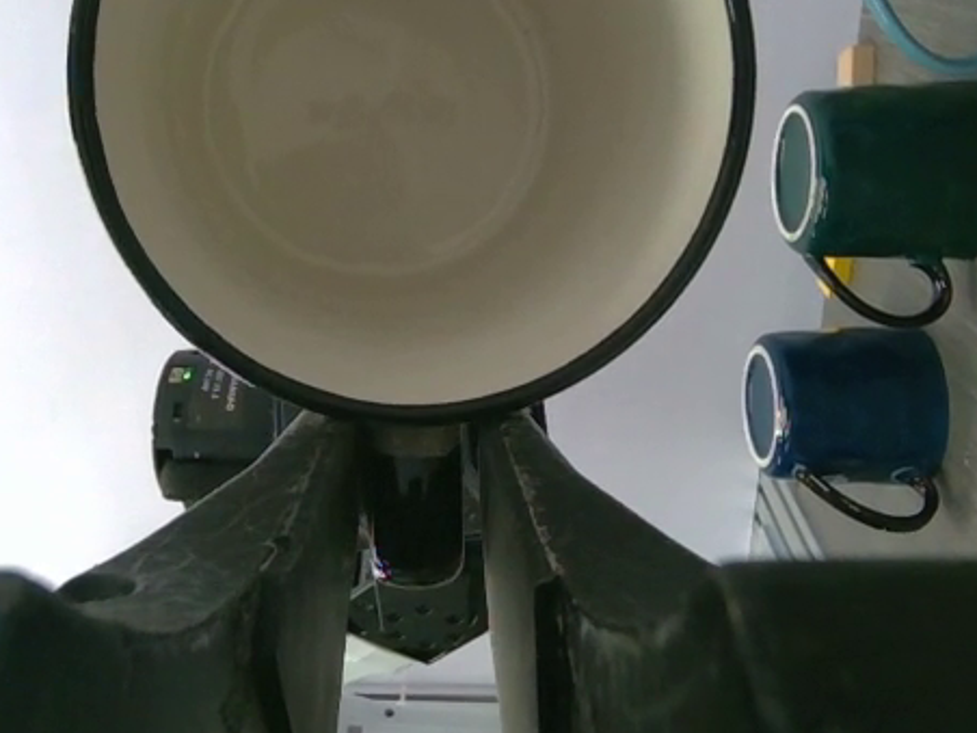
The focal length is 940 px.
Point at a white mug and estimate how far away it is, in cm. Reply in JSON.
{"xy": [411, 59], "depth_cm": 13.9}
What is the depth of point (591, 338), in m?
0.120
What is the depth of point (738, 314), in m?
0.763
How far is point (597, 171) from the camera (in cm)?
13.7
